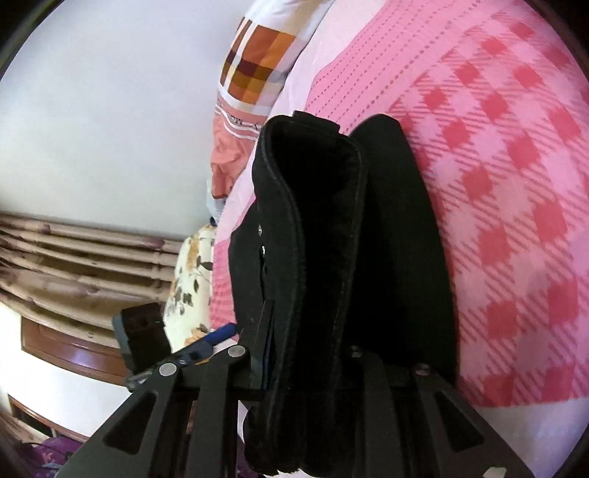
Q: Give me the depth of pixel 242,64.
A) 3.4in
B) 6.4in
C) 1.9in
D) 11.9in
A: D
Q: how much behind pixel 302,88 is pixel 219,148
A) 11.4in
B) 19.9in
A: A
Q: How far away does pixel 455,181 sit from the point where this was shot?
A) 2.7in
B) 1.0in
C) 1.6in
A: A
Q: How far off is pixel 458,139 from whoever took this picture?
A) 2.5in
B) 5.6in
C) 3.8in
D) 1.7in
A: A
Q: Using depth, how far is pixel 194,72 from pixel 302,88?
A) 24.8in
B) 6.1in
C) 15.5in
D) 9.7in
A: C
